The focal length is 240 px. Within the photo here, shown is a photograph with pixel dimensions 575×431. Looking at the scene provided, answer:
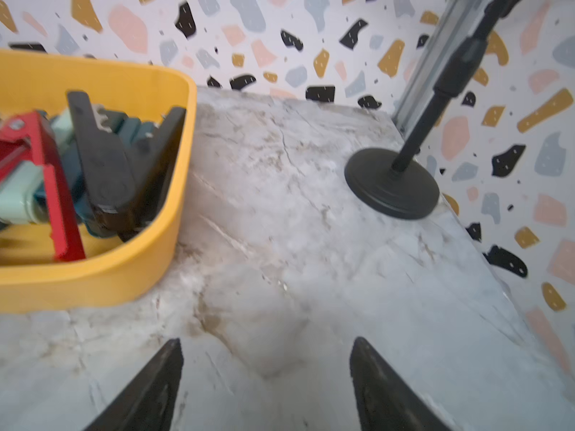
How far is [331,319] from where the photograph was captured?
0.638 feet

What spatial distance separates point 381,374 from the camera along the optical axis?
7.6 cm

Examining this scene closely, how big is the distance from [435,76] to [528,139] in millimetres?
164

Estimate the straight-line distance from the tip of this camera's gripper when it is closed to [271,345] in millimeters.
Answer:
86

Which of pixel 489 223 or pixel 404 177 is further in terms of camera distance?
pixel 489 223

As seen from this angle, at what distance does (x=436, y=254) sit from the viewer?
0.859 ft

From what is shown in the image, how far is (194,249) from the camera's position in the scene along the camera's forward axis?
207 mm

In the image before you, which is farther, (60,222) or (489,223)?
(489,223)

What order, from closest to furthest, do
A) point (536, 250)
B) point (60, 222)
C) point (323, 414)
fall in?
point (60, 222) < point (323, 414) < point (536, 250)

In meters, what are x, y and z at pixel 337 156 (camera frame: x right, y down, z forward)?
(0.068, -0.077, 0.345)

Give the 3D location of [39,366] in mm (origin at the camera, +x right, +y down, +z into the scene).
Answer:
(-152, 86, 135)

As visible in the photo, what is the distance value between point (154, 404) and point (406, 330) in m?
0.19

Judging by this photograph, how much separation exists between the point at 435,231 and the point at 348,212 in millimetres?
100

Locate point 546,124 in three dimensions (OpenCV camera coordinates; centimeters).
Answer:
(29.1, -9.6, 29.7)

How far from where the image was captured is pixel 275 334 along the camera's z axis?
0.18 m

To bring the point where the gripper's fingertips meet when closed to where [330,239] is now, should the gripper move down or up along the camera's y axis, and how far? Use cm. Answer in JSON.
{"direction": "up", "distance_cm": 2.8}

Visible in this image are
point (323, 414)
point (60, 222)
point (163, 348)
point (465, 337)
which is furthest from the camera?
point (465, 337)

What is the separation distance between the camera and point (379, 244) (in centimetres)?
25.5

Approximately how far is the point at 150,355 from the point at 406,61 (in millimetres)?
515

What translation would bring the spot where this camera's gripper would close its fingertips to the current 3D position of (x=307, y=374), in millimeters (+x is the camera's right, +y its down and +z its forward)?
(21, 51, 71)

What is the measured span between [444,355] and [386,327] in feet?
0.15

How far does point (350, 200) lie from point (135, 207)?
0.22 m

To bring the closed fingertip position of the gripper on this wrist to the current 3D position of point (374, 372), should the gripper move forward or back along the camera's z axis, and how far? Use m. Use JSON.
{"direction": "back", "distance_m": 0.017}

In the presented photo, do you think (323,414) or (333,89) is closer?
(323,414)

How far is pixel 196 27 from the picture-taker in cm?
37.0

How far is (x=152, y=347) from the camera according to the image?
15.5 cm

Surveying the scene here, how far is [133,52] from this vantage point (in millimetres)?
383
